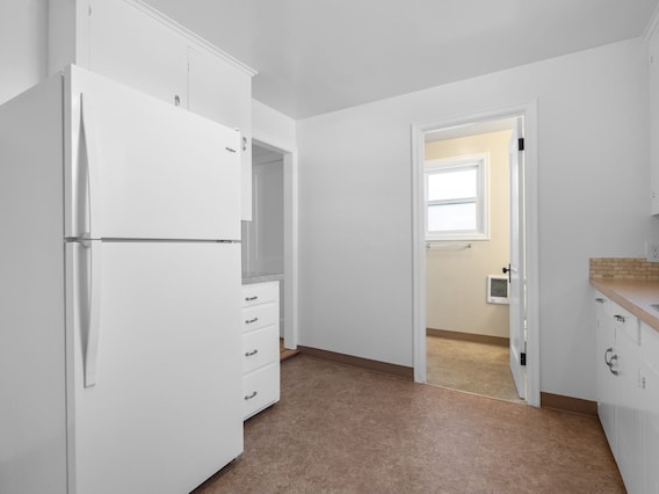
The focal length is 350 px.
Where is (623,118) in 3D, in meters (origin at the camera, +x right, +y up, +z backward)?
(1.84, 0.80, -2.29)

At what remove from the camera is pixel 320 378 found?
2966mm

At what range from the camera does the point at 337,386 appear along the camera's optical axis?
280 cm

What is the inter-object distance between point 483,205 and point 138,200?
3833 millimetres

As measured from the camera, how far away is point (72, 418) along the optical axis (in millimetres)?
1107

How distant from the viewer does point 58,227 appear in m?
1.14

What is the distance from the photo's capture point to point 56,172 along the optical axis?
1.15 metres

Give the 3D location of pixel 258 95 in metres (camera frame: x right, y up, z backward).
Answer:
(-0.63, 1.32, -3.06)

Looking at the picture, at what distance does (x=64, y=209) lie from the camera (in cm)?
112

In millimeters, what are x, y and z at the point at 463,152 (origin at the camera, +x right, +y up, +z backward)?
(1594, 1130, -4282)

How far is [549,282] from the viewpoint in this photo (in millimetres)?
2467

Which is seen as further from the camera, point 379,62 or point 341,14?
point 379,62

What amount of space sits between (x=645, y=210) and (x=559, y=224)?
44 cm

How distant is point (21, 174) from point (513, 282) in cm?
318

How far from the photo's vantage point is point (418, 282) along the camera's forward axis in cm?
298

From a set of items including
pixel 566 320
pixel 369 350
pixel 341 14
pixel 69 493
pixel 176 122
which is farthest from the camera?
pixel 369 350

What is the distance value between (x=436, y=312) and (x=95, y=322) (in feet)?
13.0

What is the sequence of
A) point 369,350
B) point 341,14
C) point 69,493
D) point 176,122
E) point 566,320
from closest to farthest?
point 69,493 < point 176,122 < point 341,14 < point 566,320 < point 369,350

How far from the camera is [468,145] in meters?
4.26

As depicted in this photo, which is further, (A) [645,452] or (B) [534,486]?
(B) [534,486]

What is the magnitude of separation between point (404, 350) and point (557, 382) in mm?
1080

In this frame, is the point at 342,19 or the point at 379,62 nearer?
the point at 342,19

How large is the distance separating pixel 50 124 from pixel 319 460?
6.21 ft
